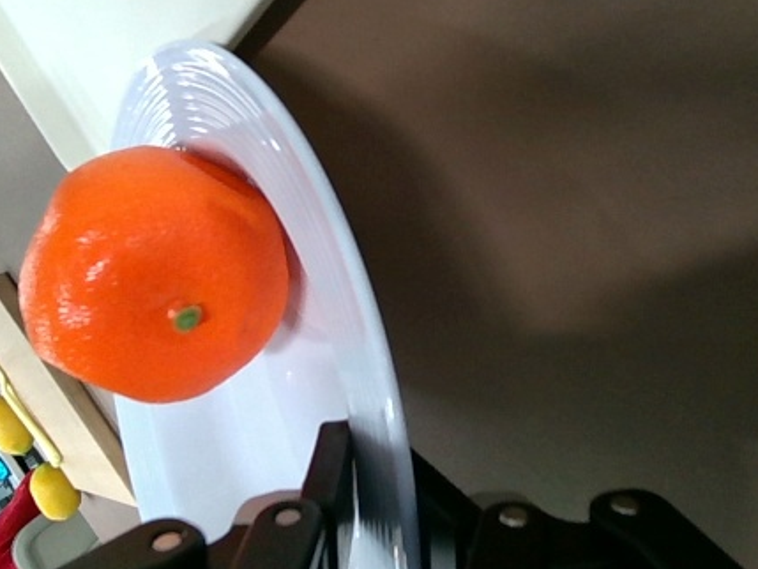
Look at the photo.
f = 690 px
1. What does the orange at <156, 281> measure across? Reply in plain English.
Roughly 6.5 centimetres.
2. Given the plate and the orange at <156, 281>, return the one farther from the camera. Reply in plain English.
The farther one is the plate.
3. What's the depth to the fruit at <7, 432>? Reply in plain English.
It's 87.2 centimetres away.
